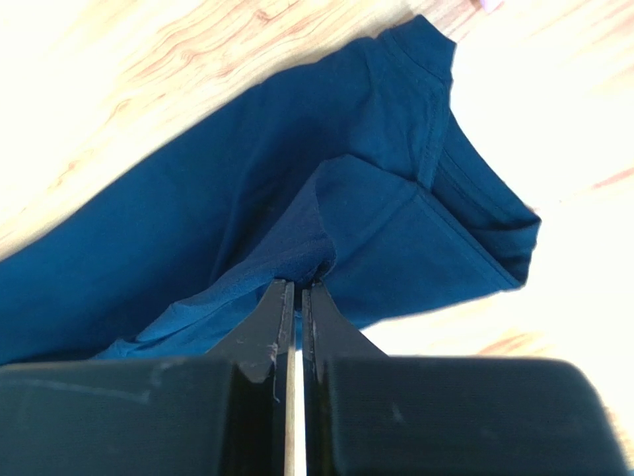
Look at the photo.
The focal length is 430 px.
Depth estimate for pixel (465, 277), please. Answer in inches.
11.4 inches
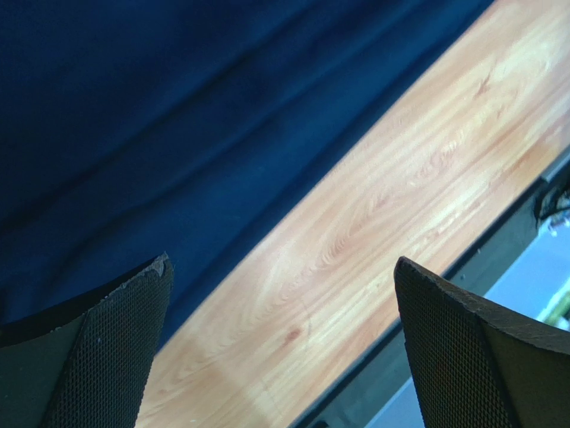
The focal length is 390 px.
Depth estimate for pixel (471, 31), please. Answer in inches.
11.3 inches
